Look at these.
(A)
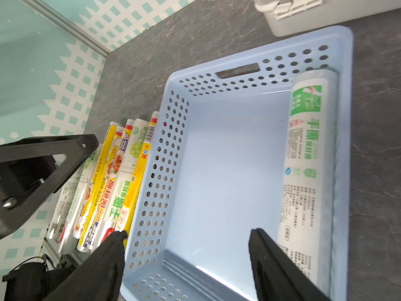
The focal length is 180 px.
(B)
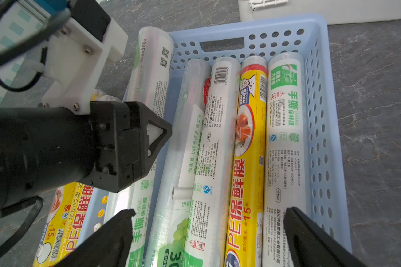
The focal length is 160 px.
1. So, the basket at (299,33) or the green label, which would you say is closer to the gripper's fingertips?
The green label
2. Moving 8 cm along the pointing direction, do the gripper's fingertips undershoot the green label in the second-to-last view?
Yep
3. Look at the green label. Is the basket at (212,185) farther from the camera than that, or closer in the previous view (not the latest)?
Farther
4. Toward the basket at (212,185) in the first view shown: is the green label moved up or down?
Down
